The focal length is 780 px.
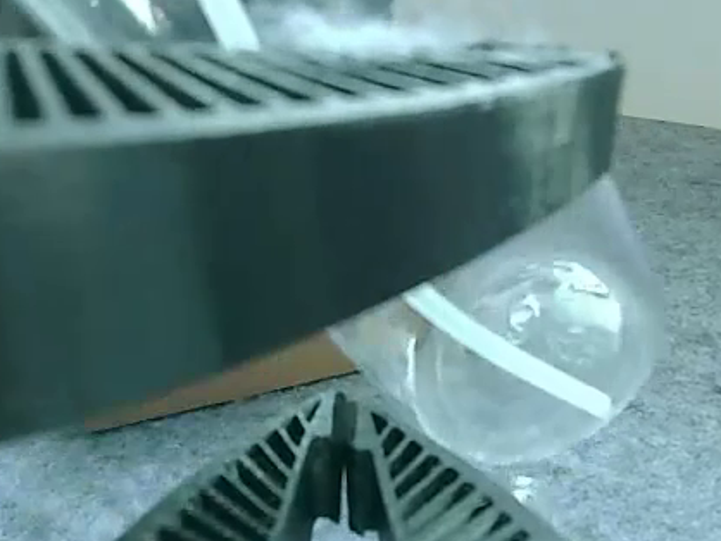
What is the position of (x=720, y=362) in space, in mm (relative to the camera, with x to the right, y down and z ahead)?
(134, 35, 285)

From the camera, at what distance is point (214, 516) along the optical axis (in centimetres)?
9.8

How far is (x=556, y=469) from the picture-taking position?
0.255 m

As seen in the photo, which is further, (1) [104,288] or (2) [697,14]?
(2) [697,14]

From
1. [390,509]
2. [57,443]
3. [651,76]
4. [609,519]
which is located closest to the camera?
[390,509]

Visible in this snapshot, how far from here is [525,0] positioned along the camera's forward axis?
0.458 m

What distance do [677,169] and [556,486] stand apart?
219mm

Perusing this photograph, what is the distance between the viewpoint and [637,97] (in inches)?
17.70

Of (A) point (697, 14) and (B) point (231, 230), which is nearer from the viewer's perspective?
(B) point (231, 230)

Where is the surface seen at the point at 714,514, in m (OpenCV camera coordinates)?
(0.108, 0.075, 0.233)

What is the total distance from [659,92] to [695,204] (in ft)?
0.329

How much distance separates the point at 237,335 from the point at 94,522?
0.792ft

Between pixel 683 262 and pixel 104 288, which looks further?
pixel 683 262

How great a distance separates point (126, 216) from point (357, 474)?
0.256 feet

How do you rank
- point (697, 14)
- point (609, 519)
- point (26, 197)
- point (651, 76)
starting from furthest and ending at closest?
point (651, 76) → point (697, 14) → point (609, 519) → point (26, 197)

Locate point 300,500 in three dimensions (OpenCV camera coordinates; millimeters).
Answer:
(-8, 32, 108)

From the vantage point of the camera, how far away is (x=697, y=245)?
0.344 m

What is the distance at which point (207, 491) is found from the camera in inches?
4.00

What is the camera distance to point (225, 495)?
0.103 meters

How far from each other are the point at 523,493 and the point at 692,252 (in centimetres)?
15.6

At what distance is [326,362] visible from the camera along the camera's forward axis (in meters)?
0.297

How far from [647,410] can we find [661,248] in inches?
4.04

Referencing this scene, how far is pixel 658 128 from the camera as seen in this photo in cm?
44.0
